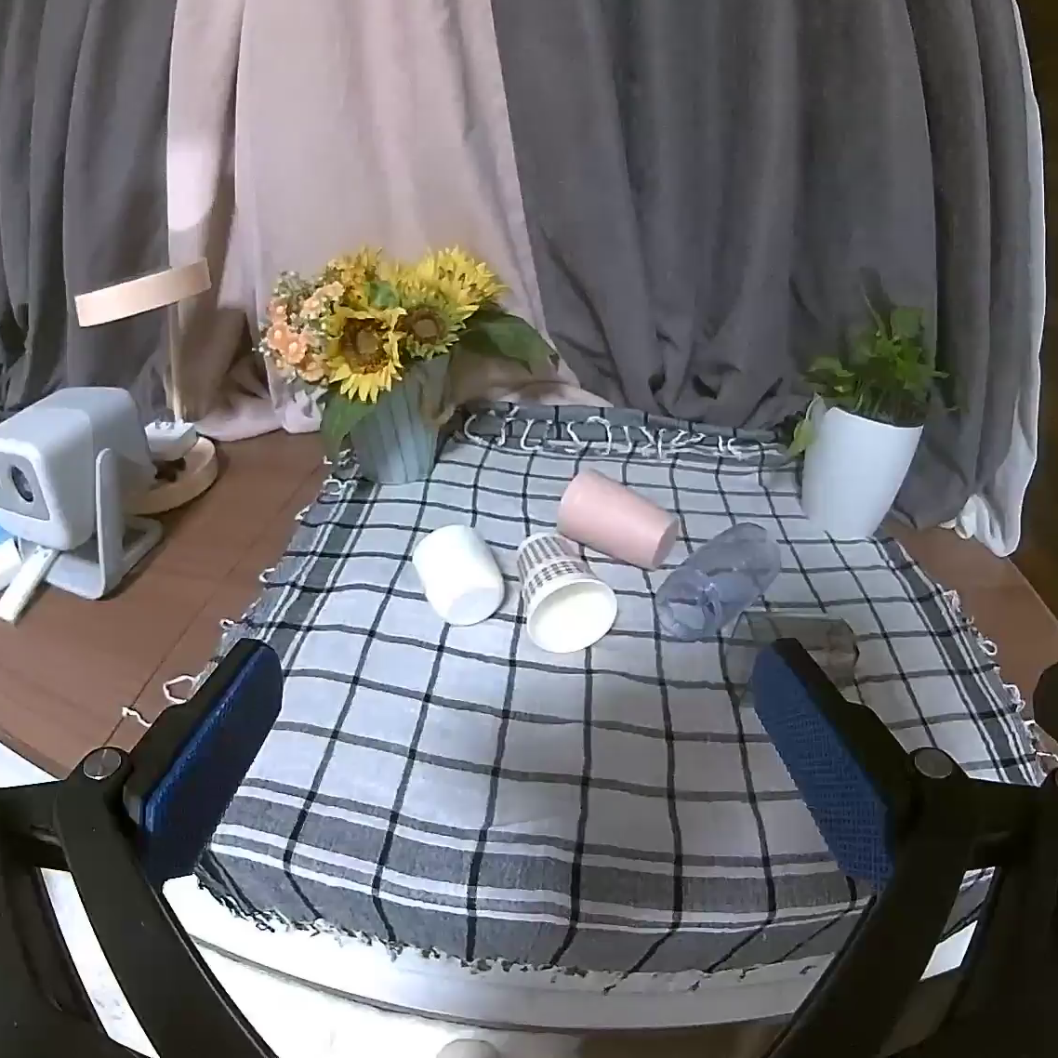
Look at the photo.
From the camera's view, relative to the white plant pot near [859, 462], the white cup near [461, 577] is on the left.
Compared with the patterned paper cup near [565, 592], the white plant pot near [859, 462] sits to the right in the photo.
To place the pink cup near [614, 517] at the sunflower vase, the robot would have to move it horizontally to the left in the image.
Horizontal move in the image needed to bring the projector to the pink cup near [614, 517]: right.
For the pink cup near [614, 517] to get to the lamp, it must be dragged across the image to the left.
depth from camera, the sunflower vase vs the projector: farther
